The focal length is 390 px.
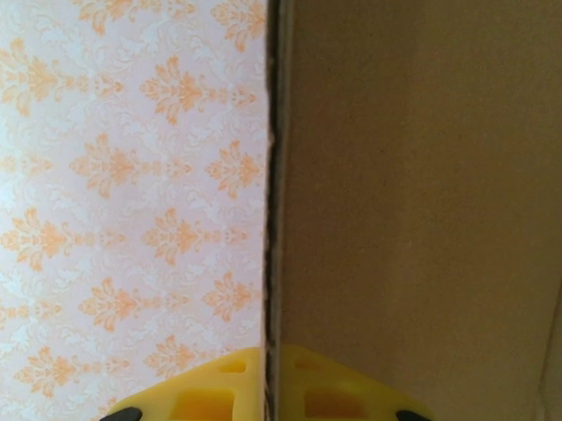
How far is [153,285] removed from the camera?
40.1 centimetres

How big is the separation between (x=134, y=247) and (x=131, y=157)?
9.0 cm

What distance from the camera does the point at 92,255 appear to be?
0.372 metres

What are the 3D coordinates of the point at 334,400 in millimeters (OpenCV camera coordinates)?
(10, 35, 72)

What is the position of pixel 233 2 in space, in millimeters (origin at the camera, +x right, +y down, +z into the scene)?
(-44, -190, 360)

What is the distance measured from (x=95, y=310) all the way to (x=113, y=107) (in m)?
0.202

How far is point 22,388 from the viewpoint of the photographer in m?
0.380

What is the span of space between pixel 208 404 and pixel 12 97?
0.350 meters

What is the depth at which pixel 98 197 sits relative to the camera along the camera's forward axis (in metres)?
0.361

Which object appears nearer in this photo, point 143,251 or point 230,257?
point 143,251

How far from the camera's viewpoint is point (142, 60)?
34.6 centimetres

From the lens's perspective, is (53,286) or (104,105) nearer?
(104,105)

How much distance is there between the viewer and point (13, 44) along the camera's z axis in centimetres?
30.9

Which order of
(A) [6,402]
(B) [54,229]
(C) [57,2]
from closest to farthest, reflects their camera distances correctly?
(C) [57,2], (B) [54,229], (A) [6,402]

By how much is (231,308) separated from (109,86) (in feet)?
0.850

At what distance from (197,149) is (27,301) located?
220 mm

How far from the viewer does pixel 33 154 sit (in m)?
0.333

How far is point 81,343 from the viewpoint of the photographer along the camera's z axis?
389 mm

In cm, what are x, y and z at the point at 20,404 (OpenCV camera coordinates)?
(-26.8, 20.0, 38.3)

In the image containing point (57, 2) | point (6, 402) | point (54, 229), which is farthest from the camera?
point (6, 402)

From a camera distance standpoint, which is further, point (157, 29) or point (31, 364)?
point (31, 364)

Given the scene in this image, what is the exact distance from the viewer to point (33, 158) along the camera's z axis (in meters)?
0.334

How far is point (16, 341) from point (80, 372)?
0.232 ft
